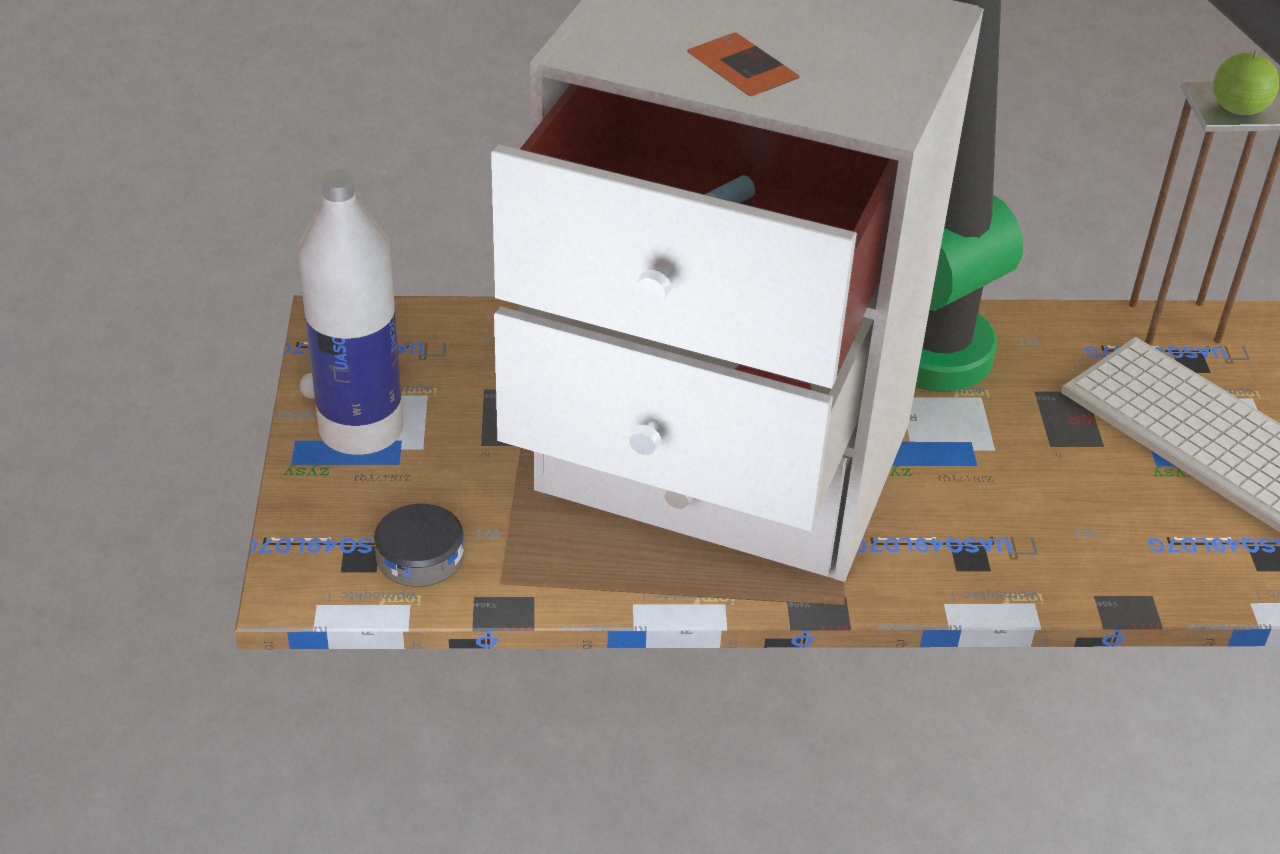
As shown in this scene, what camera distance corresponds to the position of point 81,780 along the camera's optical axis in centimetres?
244.7

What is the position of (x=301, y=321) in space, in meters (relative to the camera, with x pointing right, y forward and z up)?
(-0.377, 2.010, 0.117)

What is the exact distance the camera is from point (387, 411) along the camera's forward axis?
183.6cm

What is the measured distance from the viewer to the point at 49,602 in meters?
2.679

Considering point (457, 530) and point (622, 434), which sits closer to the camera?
point (622, 434)

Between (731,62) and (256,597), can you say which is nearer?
(731,62)

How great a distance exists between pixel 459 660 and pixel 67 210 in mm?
1350

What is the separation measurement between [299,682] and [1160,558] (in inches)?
51.29

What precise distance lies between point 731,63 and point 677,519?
47.1cm

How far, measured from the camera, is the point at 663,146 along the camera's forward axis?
1662 mm

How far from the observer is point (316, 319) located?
174.7 centimetres

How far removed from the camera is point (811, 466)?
59.12 inches

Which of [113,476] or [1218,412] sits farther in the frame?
[113,476]

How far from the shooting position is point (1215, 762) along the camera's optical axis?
253.2 centimetres

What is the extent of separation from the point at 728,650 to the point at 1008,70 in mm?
1773

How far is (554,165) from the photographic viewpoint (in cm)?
140.4

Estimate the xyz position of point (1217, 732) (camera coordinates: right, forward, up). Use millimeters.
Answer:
(822, 2572, -435)
